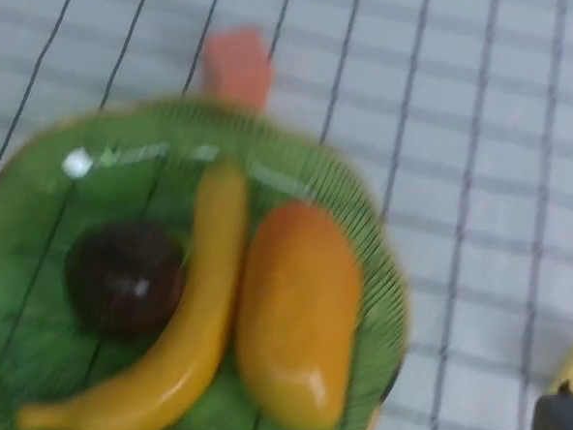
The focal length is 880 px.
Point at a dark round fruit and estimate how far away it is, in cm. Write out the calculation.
Position in the image: (128, 259)
Endpoints: (65, 279), (185, 279)
Apparent span = 185 - 65 = 120 px
True span ~ 6.4 cm
Depth = focal length * true span / apparent span = 880 * 6.4 / 120 = 46.9 cm
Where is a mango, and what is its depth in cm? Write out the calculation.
Position in the image: (299, 302)
Endpoints: (281, 424), (314, 206)
Apparent span = sqrt((314 - 281)**2 + (424 - 206)**2) = 220 px
True span ~ 12.1 cm
Depth = focal length * true span / apparent span = 880 * 12.1 / 220 = 48.4 cm
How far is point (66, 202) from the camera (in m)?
0.543
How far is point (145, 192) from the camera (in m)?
0.549
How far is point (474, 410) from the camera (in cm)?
50.4
